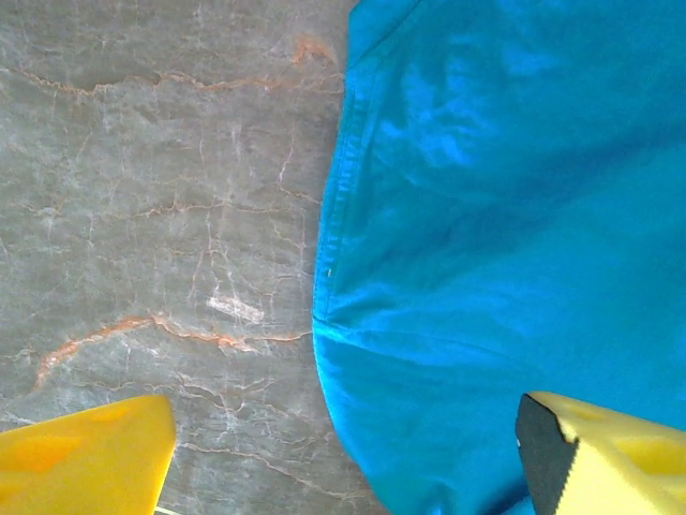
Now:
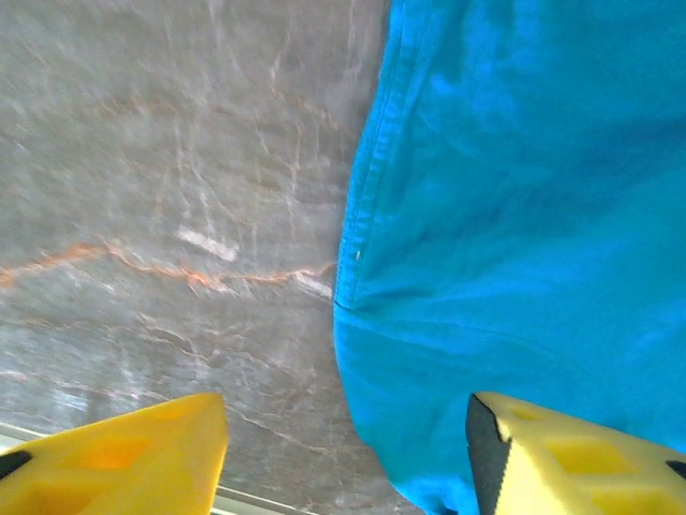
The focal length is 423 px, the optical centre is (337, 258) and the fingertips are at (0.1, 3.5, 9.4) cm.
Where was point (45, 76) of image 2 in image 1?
[111, 191]
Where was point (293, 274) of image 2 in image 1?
[305, 333]
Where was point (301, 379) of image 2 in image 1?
[318, 427]
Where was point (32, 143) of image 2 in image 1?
[99, 240]
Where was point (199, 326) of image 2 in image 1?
[228, 382]
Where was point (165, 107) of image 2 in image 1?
[199, 207]
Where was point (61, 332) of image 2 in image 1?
[114, 392]
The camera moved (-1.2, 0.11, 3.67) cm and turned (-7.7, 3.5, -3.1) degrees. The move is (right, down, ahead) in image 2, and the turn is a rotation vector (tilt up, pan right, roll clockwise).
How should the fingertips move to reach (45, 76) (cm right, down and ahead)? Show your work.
Same point in image 1: (111, 191)
Lens distortion: small
With the camera's turn undone = (111, 191) rotated by (7.7, -3.5, 3.1) degrees = (74, 114)
Parallax in y = 114 - 76 = 38 px
Pixels from centre = 114 - 258 = -144 px
Depth = (focal length · move down - pixels from centre · move ahead) / parallax = (423 · 0.11 - (-144) · 3.67) / 38 = (46.53 - (-528.48)) / 38 = 575.01 / 38 = 15.1 cm
Right of the camera ≈ -10.6 cm
Down from the camera ≈ -6.6 cm
From the fingertips = (right, down, depth) - fingertips = (-10.6, -6.6, 15.1) - (0.1, 3.5, 9.4) = (-10.7, -10.1, 5.7) cm
Between the fingers? no
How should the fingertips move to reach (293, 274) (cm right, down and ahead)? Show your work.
Same point in image 1: (305, 333)
Lens distortion: small
With the camera's turn undone = (305, 333) rotated by (7.7, -3.5, 3.1) degrees = (277, 273)
Parallax in x = 277 - 293 = -16 px
Pixels from centre = 277 - 337 = -60 px
Depth = (focal length · move right - pixels from centre · move ahead) / parallax = (423 · (-1.2) - (-60) · 3.67) / (-16) = (-507.6 - (-220.2)) / (-16) = -287.4 / (-16) = 18.0 cm
Right of the camera = (x - centre x) · depth / focal length = (293 - 337) · 18.0 / 423 = -1.9 cm
Down from the camera = (y - centre y) · depth / focal length = (274 - 258) · 18.0 / 423 = 0.7 cm
From the fingertips = (right, down, depth) - fingertips = (-1.9, 0.7, 18.0) - (0.1, 3.5, 9.4) = (-2.0, -2.8, 8.6) cm
Between the fingers? no
